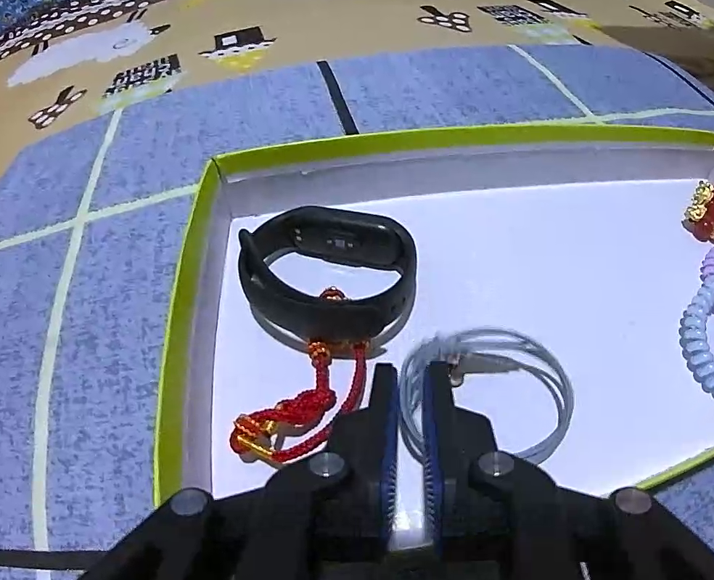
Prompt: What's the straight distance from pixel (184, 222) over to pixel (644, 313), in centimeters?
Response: 20.4cm

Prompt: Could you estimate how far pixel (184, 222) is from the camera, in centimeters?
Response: 19.8cm

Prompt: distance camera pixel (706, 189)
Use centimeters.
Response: 16.9cm

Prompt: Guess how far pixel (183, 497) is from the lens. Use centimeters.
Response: 6.8cm

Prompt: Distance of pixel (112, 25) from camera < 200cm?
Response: yes

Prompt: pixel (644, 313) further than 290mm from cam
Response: no

